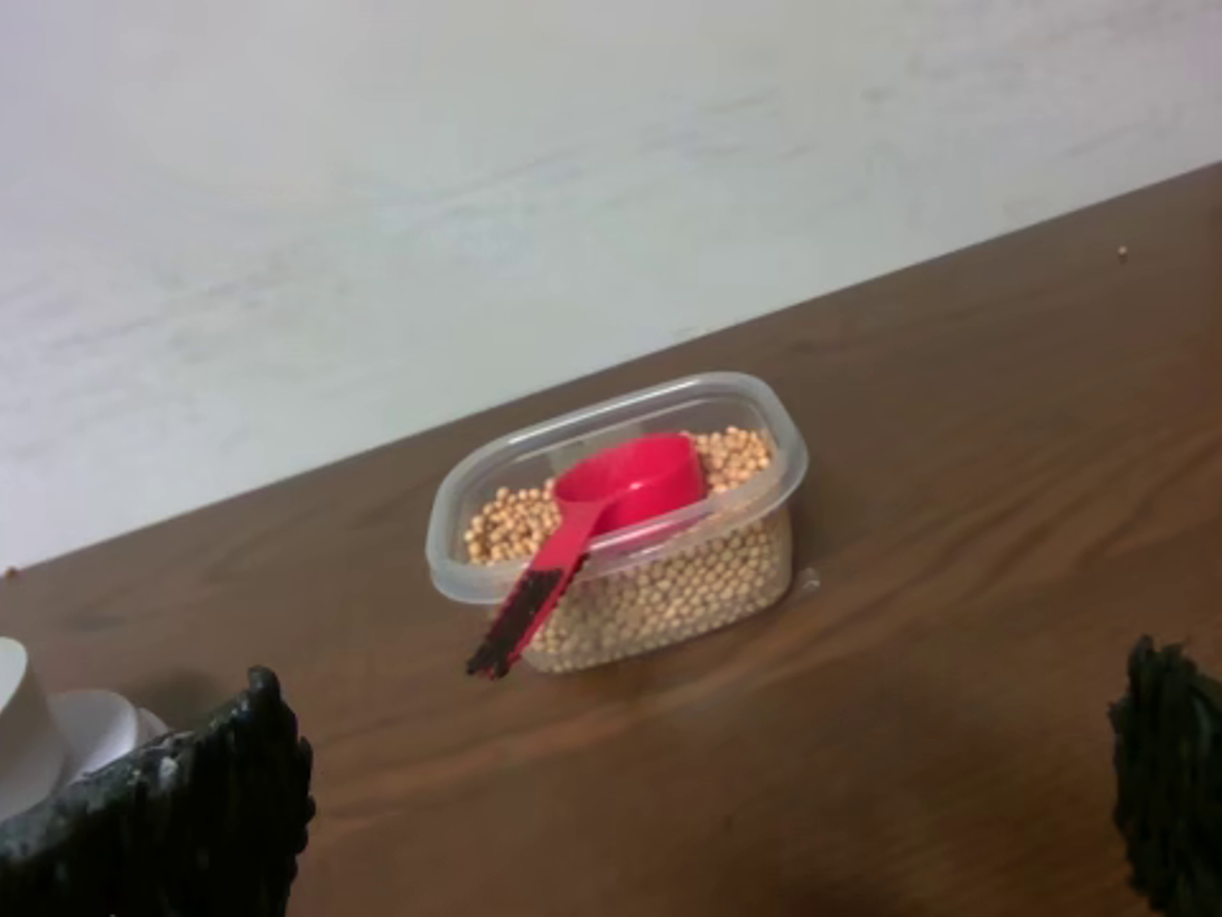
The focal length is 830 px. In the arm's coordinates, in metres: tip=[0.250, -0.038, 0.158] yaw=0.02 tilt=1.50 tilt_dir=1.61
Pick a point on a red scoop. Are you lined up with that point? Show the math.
Red scoop: at (637, 480)
Spot straight below the gripper: below the image
Error right in the image: about -0.049 m
Error up in the image: about 0.223 m
Image right, in the arm's axes = (cos(yaw), sin(yaw)) = (cos(0.02), sin(0.02)) = (1.000, 0.020)
Image up, in the arm's axes = (-sin(yaw), cos(yaw)) = (-0.020, 1.000)
Move = error right * image right + error up * image up = -0.049 * (1.000, 0.020) + 0.223 * (-0.020, 1.000) = (-0.053, 0.222) m
New position = tip + move = (0.250, -0.038) + (-0.053, 0.222) = (0.197, 0.184) m
Length of the move = sqrt((-0.053)^2 + 0.222^2) = 0.228 m
Lined up (within 0.02 m)? 0.228 >= 0.02, so no
